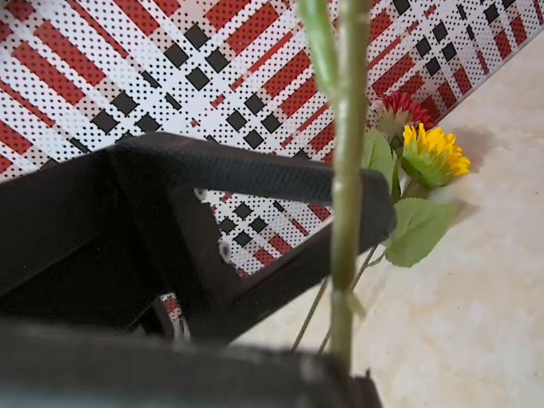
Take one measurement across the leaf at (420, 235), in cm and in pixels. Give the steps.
True span ≈ 6.6 cm
Opposite edges: (416, 262), (427, 200)
Span in pixels = √((427 - 416)² + (262 - 200)²) = 63 px
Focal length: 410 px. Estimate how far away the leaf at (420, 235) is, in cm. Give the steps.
Depth = focal length × true span / span in pixels = 410 × 6.6 / 63 = 43.0 cm
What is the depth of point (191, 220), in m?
0.12
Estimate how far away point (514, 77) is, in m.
0.54
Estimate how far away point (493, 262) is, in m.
0.40
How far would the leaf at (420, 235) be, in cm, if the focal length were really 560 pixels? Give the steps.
Depth = focal length × true span / span in pixels = 560 × 6.6 / 63 = 58.7 cm
